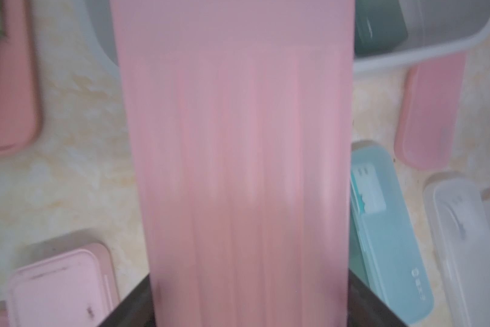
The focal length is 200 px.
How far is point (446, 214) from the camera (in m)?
0.294
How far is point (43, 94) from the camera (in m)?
0.251
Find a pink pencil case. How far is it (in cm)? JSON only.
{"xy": [236, 120], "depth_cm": 6.0}
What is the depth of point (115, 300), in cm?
23.1
